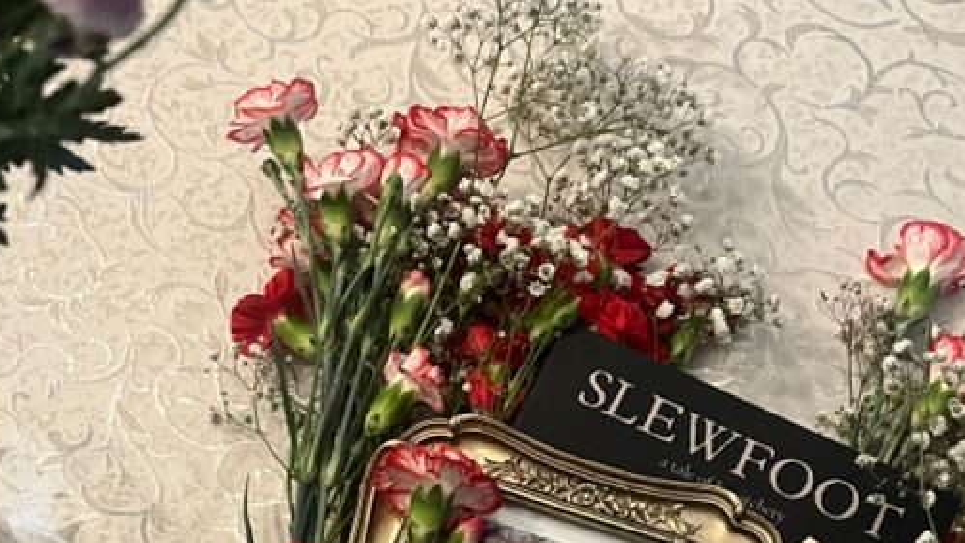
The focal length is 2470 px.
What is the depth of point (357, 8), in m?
1.02
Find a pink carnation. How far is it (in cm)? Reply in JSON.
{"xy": [434, 474], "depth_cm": 85.0}
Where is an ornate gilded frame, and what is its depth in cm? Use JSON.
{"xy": [655, 524], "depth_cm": 88.4}
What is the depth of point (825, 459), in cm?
92.0
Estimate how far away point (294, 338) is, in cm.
92.7
